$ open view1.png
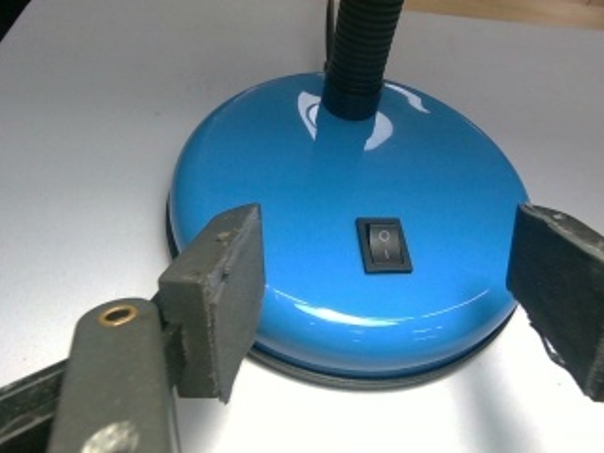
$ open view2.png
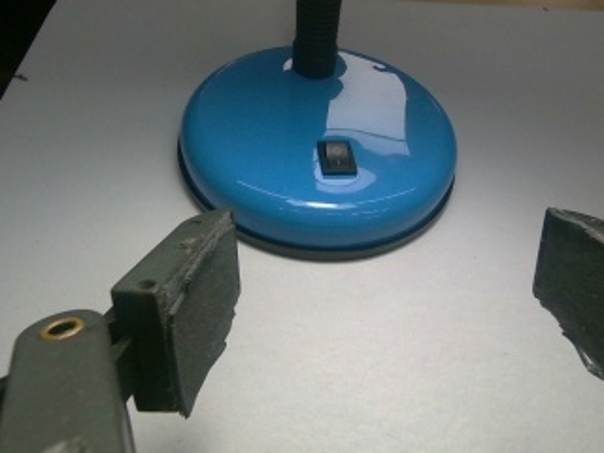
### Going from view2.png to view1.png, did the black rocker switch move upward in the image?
no

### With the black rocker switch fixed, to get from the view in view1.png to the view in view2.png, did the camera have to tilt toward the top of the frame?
no

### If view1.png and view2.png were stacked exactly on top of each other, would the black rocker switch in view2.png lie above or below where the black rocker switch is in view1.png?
above

